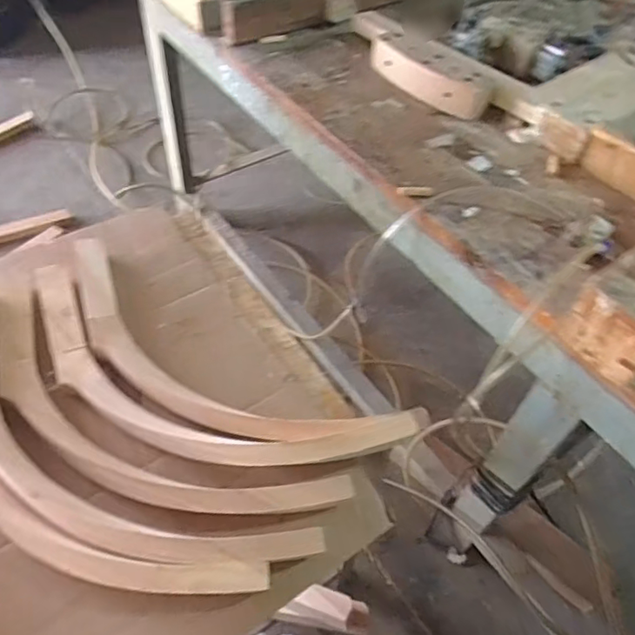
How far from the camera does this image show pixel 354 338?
169.3cm

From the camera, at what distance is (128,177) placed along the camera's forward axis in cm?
232.7

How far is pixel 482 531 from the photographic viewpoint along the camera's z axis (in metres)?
1.185

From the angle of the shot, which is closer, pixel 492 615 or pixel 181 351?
pixel 181 351

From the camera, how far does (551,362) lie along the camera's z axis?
77.7 cm

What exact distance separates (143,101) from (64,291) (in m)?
2.020

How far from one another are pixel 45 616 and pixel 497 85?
108.4 cm

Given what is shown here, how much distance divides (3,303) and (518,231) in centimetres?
80.6

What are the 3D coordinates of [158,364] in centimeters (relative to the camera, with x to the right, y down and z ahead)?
(-23.9, 7.1, 84.0)

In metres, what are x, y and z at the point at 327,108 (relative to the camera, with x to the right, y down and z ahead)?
(0.019, -0.403, 1.076)

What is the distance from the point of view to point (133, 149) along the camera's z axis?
92.34 inches

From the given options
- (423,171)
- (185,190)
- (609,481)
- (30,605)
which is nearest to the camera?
(30,605)

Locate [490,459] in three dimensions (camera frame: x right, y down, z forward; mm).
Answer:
(318, 262, 1029)

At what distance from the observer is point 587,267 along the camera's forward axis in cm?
80.7

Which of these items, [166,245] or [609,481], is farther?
[609,481]

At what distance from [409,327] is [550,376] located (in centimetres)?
98.3

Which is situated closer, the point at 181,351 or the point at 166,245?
the point at 181,351

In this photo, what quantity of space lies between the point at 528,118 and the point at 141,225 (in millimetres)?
747

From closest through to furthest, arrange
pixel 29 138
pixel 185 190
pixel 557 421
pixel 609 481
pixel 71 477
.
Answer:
pixel 71 477 < pixel 557 421 < pixel 609 481 < pixel 185 190 < pixel 29 138

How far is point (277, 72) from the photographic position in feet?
3.811

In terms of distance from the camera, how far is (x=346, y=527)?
0.723 meters

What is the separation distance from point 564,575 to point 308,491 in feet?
2.896

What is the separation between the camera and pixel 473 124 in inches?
41.35
